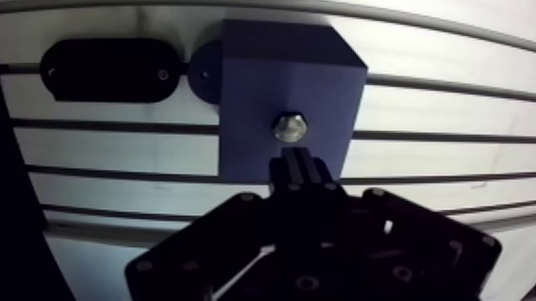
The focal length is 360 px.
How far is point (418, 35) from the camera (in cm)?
23.4
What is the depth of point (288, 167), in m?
0.156
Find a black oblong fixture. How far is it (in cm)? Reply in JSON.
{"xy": [95, 70], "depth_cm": 23.3}
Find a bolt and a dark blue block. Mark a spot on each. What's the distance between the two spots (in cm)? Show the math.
Bolt: at (289, 127), depth ≈ 18.6 cm
Dark blue block: at (293, 70), depth ≈ 17.4 cm
Offset in the image plane ≈ 2.8 cm
Depth offset = 18.6 − 17.4 = 1.2 cm
Total distance = √(offset in the image plane² + depth offset²) = √(2.8² + 1.2²) = 3.0 cm
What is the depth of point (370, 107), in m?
0.267
